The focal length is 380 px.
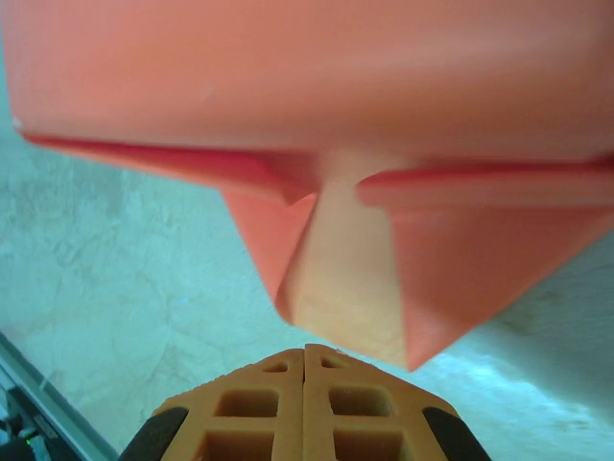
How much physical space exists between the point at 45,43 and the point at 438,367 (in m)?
0.136

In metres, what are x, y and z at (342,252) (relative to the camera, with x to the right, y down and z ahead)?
(0.013, 0.008, 0.129)

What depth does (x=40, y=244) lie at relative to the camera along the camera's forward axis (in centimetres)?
31.5

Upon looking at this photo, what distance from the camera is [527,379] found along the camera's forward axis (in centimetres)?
10.0

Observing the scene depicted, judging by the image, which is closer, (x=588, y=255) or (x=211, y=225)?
(x=588, y=255)

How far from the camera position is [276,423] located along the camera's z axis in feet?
0.197

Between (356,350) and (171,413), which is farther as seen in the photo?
(356,350)

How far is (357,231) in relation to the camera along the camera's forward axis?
12.4 cm

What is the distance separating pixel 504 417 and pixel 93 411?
303mm

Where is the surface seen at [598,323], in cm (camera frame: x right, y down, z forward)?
(7.0, 2.3, 8.9)

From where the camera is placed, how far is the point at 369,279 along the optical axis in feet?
0.407

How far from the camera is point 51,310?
319 mm

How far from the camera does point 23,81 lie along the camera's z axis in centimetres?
9.5

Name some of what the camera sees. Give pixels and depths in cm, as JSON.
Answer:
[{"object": "gift box", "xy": [336, 259], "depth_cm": 13.1}]

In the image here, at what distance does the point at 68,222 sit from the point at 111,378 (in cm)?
11.6

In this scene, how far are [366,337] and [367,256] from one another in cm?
2.8

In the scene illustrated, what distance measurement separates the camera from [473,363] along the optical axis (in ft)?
0.356
